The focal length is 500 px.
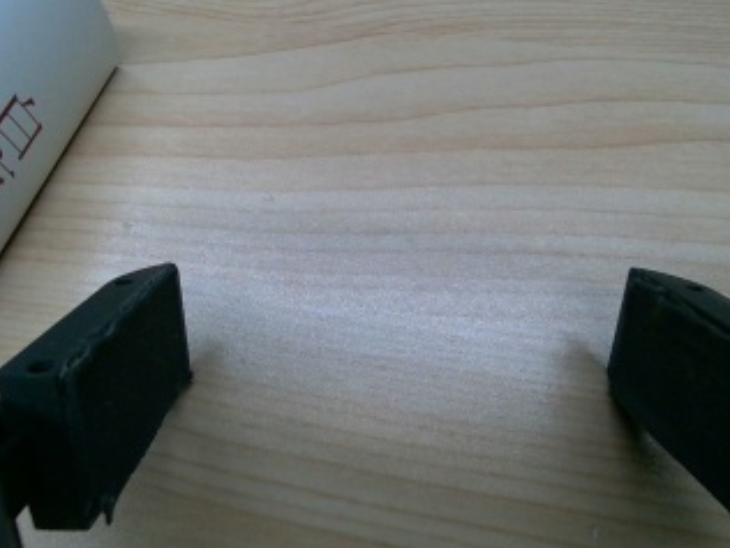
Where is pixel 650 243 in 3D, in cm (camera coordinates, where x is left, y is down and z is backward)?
(-6.4, -0.7, -11.4)

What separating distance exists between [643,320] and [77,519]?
0.280 feet

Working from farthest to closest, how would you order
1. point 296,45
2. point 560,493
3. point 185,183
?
point 296,45
point 185,183
point 560,493

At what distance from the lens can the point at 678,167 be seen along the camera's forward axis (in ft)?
0.408

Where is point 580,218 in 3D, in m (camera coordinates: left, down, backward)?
(-0.050, -0.013, -0.117)

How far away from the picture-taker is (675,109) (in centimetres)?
13.3

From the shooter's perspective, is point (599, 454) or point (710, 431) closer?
point (710, 431)

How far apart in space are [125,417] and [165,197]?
63 mm

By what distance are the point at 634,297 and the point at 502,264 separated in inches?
1.26

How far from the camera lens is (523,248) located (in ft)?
0.370

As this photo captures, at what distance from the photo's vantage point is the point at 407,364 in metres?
0.100

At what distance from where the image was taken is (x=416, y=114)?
13.1 cm

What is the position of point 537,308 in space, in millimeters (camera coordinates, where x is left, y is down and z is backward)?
(-36, 7, -106)

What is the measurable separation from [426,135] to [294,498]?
0.089m

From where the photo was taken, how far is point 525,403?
97 millimetres

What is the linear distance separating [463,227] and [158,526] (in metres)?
0.085

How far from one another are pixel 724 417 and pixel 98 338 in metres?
0.082

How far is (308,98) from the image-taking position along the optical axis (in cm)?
13.2

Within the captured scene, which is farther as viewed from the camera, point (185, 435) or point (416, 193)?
point (416, 193)

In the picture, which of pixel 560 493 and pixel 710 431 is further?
pixel 560 493

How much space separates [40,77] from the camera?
4.15 inches

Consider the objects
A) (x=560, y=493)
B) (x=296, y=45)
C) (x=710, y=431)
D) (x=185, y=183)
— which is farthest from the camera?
(x=296, y=45)

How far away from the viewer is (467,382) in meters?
0.099
